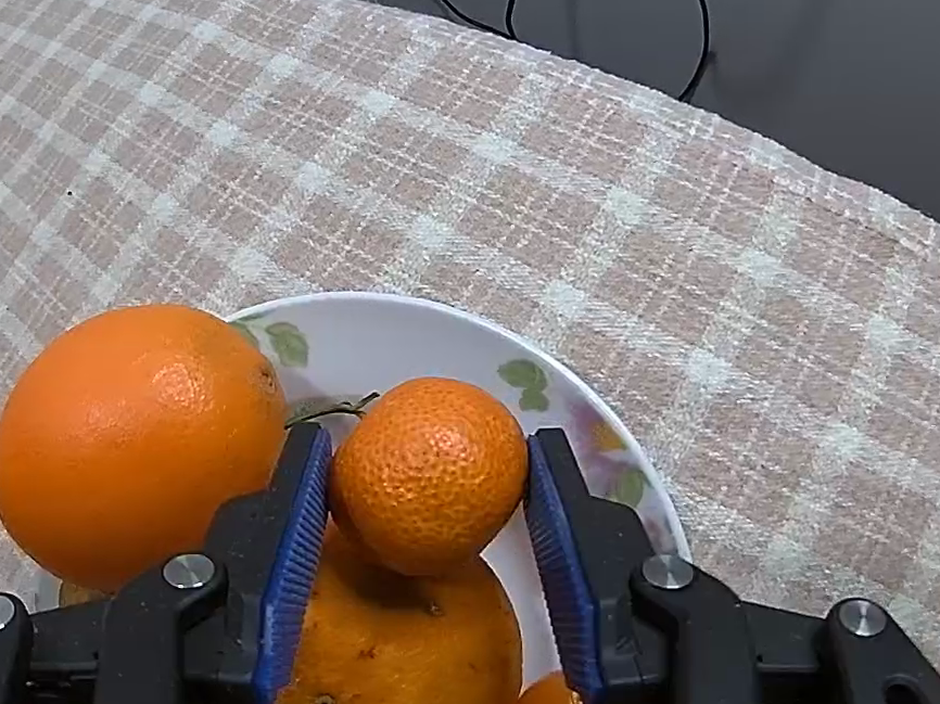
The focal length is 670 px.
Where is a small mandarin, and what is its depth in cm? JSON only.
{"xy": [427, 475], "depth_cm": 10.5}
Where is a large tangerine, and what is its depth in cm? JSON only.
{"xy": [383, 686], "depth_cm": 10.8}
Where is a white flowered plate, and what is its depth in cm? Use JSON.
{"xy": [415, 317], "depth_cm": 17.0}
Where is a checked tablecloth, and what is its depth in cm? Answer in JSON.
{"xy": [524, 197], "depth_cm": 21.6}
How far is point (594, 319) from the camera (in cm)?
19.5
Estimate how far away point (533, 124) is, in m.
0.23
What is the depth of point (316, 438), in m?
0.11
